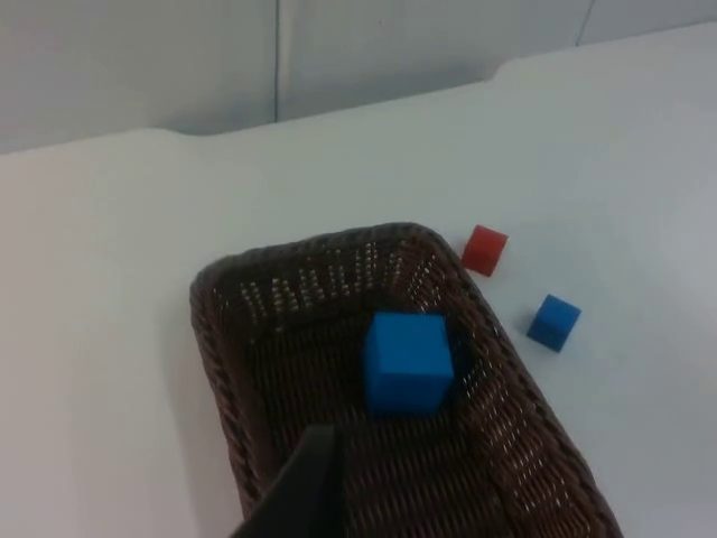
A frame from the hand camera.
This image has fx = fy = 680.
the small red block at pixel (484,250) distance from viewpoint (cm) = 57.6
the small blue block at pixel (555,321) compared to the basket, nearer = basket
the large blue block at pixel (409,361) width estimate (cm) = 6.3
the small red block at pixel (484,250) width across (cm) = 3.0
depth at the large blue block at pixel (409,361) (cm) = 44.4
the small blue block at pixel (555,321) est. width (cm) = 2.8
